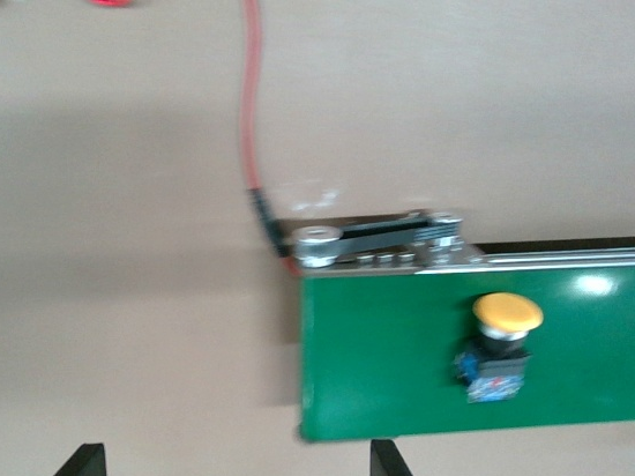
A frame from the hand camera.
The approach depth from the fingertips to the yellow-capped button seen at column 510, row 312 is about 150 millimeters.
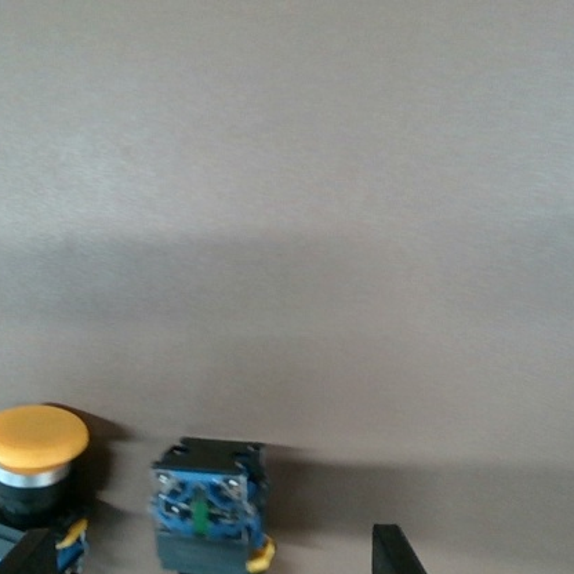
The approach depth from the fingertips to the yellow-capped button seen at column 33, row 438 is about 32 millimeters.
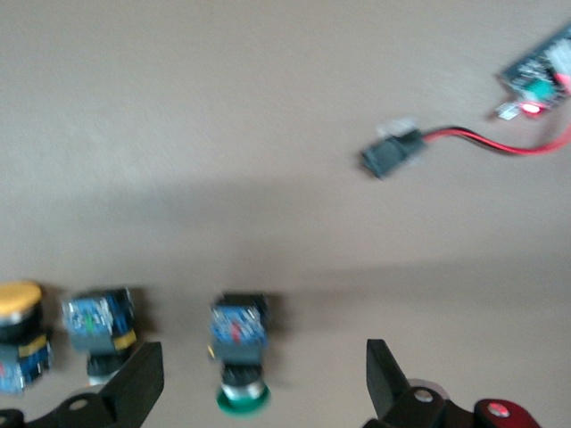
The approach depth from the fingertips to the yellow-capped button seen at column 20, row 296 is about 92 millimeters.
